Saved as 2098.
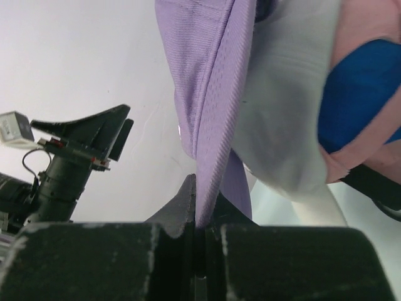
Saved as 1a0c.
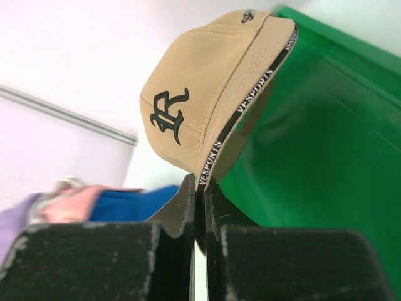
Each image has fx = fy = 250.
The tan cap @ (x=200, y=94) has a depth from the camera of 12.5 centimetres.
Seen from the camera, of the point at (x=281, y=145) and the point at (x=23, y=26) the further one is the point at (x=23, y=26).
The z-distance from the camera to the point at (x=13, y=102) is 77.1 centimetres.
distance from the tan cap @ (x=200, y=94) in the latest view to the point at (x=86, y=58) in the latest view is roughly 56.2 centimetres
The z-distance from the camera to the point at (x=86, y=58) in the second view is 57.6 centimetres.
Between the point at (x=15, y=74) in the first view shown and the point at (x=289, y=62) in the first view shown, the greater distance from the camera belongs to the point at (x=15, y=74) in the first view shown.
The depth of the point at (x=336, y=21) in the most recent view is 29.4 centimetres.
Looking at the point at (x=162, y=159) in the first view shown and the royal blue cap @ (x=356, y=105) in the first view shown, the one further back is the point at (x=162, y=159) in the first view shown.
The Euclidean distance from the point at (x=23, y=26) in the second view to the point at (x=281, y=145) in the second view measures 58.5 centimetres.
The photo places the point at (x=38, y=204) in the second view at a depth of 35.5 centimetres.
